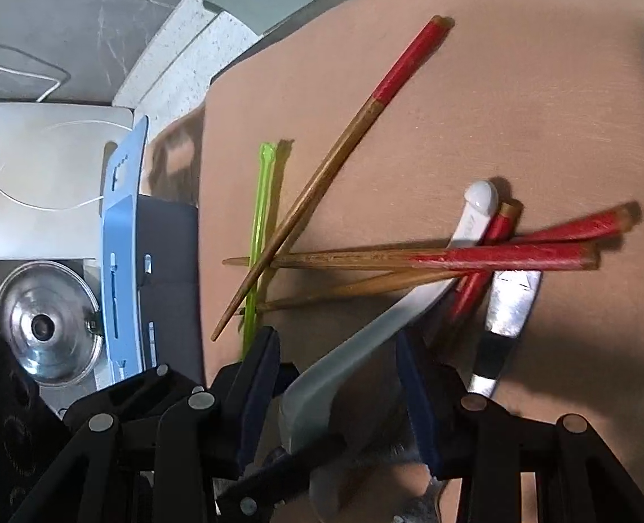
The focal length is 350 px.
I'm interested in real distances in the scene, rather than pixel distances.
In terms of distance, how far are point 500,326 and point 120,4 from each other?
47.1 centimetres

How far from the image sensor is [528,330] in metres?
0.100

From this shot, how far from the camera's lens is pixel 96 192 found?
0.509 meters

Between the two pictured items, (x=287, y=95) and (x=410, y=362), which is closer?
(x=410, y=362)

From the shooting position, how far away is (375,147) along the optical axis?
0.143 meters

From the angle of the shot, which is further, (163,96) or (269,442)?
(163,96)

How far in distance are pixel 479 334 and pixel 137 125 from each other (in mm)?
292

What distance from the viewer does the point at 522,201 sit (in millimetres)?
101

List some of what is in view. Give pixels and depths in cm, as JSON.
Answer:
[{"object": "pot lid", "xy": [44, 322], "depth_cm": 59.0}]

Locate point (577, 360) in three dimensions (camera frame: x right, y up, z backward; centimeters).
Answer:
(8.2, -3.3, -8.7)

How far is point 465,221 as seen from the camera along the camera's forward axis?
0.110m

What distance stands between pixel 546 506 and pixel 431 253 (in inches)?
3.51

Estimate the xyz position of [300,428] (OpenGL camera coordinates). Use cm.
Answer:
(-0.9, -7.0, -13.3)

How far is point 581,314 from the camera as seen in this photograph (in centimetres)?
8.7

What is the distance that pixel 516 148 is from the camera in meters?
0.100

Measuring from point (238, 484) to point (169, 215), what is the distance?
0.215m

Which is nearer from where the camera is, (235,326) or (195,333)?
(235,326)

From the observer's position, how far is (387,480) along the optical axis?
0.140 meters
